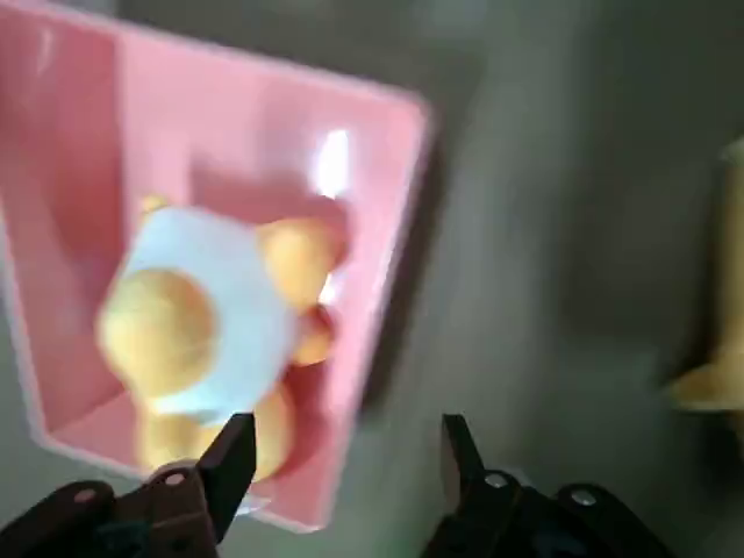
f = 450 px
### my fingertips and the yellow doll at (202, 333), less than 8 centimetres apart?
nope

